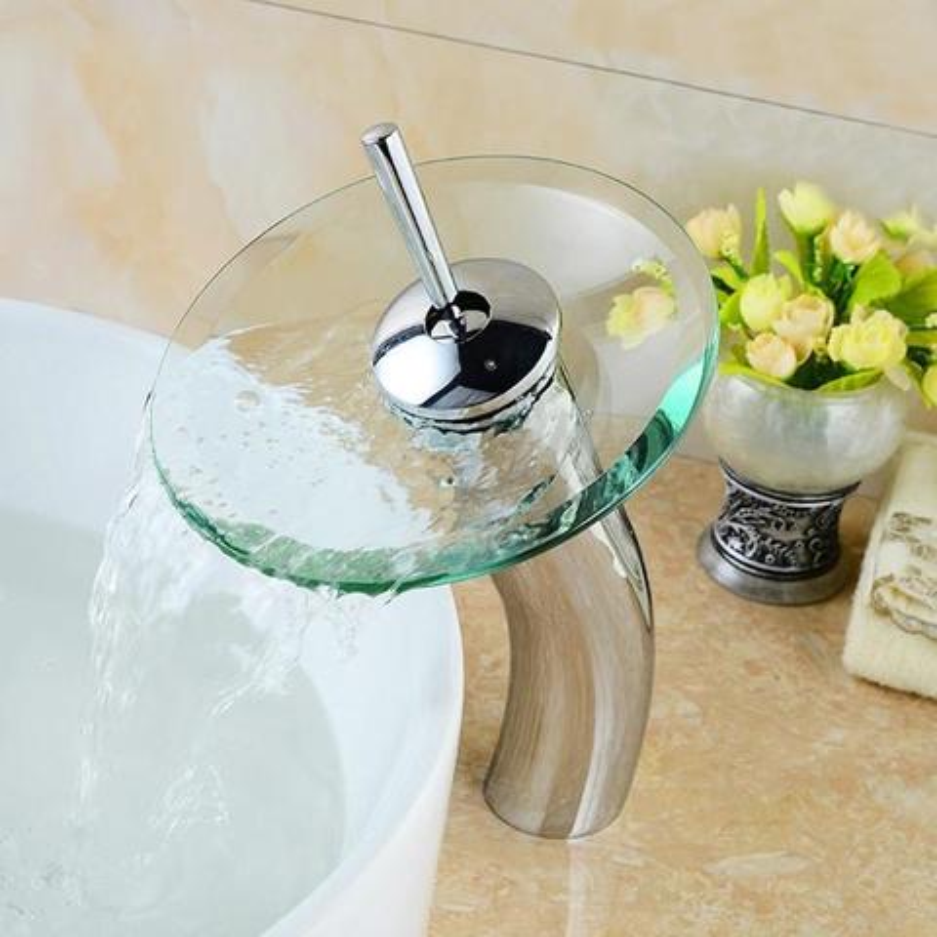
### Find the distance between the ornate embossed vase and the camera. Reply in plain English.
110.3 cm.

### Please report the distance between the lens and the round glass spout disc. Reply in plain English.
Its depth is about 93.6 cm.

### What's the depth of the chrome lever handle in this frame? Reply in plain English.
It's 89.9 cm away.

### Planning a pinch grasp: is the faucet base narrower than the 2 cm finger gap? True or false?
false

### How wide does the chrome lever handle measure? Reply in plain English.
1.0 cm

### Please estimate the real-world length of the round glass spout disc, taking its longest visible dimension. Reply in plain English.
About 17.6 cm.

